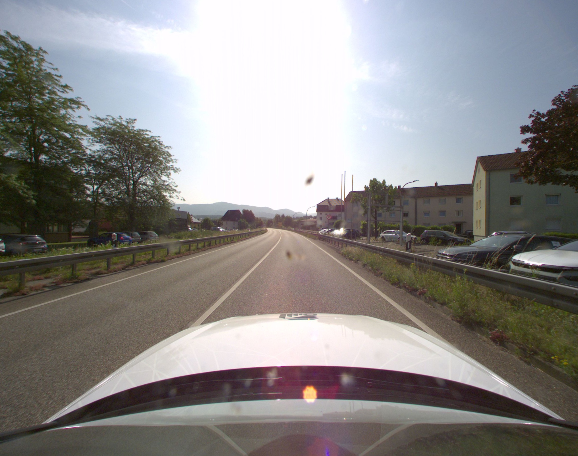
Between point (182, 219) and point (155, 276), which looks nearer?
point (155, 276)

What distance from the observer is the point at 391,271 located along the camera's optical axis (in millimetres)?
6340

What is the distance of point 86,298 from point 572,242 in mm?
11028

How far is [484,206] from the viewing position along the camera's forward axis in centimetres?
2801

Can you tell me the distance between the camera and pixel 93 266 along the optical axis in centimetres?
943

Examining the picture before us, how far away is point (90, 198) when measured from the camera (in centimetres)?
2811

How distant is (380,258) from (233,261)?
20.7 feet

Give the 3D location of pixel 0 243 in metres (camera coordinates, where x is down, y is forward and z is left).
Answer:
(0.88, 13.90, 16.72)

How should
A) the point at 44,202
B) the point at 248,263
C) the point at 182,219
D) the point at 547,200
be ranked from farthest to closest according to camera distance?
1. the point at 182,219
2. the point at 547,200
3. the point at 44,202
4. the point at 248,263

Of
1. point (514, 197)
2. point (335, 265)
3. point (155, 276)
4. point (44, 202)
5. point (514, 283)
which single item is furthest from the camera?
point (514, 197)

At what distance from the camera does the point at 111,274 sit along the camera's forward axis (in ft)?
26.8

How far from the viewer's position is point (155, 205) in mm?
32490

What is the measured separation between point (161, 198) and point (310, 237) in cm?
2240

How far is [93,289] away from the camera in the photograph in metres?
6.15

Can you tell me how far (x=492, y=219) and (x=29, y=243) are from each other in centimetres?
4232

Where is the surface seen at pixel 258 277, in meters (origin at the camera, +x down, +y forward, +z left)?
(1.48, 7.03, 0.91)

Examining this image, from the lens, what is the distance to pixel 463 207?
45.4 m

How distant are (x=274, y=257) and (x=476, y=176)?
36.6m

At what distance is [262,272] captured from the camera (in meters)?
7.87

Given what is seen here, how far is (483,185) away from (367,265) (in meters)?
30.8

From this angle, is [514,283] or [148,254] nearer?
[514,283]

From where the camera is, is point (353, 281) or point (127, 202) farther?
point (127, 202)

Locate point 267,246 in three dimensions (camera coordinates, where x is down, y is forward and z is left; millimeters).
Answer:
(1465, 18387, 1680)
